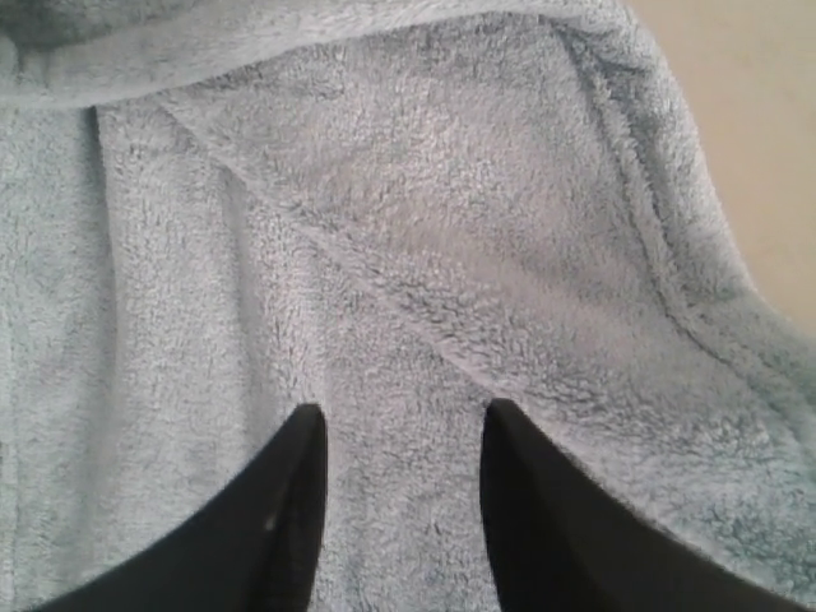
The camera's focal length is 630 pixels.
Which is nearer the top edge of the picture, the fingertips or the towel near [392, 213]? The towel near [392, 213].
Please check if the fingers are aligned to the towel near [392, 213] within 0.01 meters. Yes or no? no
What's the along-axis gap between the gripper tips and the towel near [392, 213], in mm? 89 millimeters.
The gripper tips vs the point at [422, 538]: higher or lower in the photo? Higher.
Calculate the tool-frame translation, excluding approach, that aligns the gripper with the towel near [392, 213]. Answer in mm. 3 millimeters to the left; 23 millimeters up.
